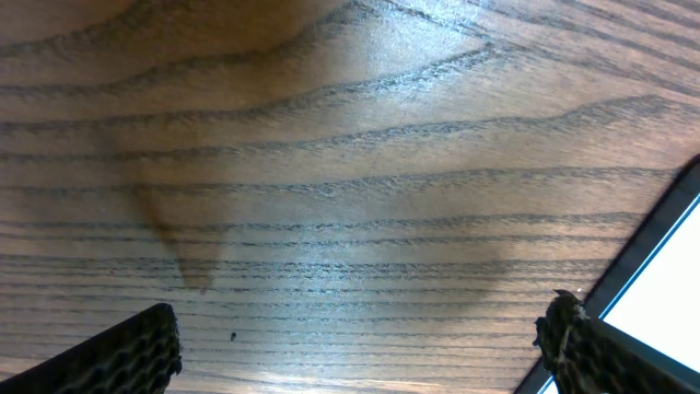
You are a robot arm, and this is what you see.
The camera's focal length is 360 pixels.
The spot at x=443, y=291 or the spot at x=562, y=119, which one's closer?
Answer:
the spot at x=562, y=119
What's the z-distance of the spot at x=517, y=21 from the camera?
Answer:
around 0.082 m
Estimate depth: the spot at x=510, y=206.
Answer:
around 0.105 m
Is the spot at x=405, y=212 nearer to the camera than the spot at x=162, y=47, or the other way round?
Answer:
the spot at x=162, y=47
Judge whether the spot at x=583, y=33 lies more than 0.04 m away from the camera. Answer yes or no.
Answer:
yes
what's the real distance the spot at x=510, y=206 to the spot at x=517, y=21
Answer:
around 0.050 m
